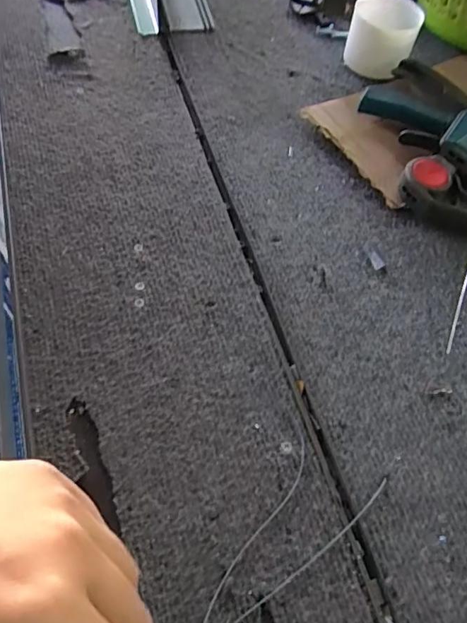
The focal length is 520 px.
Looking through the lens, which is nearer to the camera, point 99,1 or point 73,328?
point 73,328

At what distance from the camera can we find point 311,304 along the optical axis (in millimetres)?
380

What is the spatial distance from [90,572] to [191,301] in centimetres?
22.4

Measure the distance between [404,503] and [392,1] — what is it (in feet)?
1.595

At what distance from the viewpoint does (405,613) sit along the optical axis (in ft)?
0.912

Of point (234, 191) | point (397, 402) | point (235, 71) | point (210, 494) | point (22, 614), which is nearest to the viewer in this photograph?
point (22, 614)

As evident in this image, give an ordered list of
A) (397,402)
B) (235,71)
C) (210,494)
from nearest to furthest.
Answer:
(210,494) → (397,402) → (235,71)

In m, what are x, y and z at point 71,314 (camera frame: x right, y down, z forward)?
(-0.115, 0.002, 0.365)

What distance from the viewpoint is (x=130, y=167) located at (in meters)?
0.444

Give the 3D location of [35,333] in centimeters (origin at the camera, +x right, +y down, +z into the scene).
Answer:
(-13.7, 1.5, 35.7)

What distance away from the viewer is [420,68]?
509 millimetres

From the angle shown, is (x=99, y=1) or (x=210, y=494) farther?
(x=99, y=1)

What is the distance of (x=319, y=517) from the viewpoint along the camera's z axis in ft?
0.985

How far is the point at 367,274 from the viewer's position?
15.66 inches

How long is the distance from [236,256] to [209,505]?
0.182m

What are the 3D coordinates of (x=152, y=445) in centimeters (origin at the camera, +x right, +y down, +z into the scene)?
(-5.0, 8.3, 31.9)

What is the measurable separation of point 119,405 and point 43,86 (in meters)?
0.344

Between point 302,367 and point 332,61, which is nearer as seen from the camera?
point 302,367

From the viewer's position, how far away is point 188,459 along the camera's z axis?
315 millimetres

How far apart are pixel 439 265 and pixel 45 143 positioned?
352 millimetres

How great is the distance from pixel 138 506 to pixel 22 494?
13.1 centimetres

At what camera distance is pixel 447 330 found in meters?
0.375

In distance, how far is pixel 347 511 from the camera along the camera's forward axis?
30.6cm
